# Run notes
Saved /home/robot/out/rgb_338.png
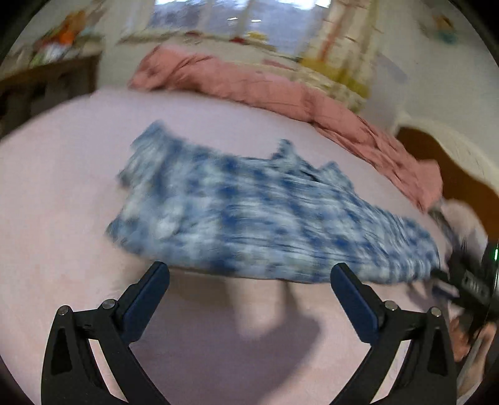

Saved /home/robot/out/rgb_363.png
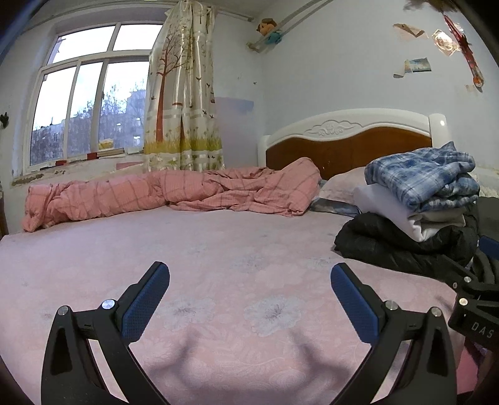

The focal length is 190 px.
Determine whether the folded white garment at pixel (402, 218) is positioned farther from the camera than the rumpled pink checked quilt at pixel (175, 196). No.
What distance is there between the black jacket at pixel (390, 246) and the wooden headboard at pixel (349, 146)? 0.881 metres.
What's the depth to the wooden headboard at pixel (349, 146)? 0.964 metres.
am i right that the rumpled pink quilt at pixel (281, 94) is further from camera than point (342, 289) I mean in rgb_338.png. Yes.
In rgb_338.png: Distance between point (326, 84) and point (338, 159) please 0.709 metres.
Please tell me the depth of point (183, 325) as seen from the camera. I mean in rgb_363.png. 0.186 metres.
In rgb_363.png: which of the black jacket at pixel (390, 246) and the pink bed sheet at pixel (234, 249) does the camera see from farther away The pink bed sheet.
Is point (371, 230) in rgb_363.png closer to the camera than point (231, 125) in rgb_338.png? Yes.
